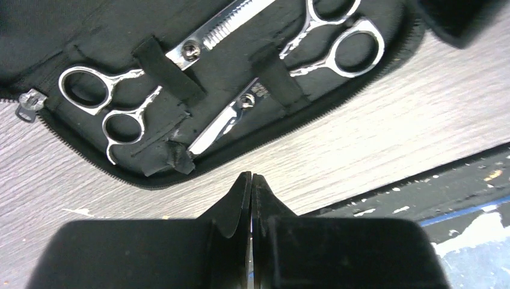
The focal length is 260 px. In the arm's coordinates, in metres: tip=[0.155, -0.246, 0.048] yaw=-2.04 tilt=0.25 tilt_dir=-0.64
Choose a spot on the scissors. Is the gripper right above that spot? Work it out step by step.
Scissors: pixel (254, 93)
Going straight down, the gripper lands at: (247, 141)
Gap right in the image ≈ 0.005 m
Gap up in the image ≈ 0.035 m
Image right, in the arm's axes = (cos(yaw), sin(yaw)) = (cos(-2.04), sin(-2.04)) = (-0.452, -0.892)
Image up, in the arm's axes = (-sin(yaw), cos(yaw)) = (0.892, -0.452)
Move = gap right × image right + gap up × image up = 0.005 × (-0.452, -0.892) + 0.035 × (0.892, -0.452) = (0.029, -0.020) m
Goal = tip + move = (0.155, -0.246) + (0.029, -0.020) = (0.184, -0.266) m
Length of the move = √(0.029² + (-0.020)²) = 0.035 m
Lined up (within 0.02 m)? 0.035 ≥ 0.02, so no
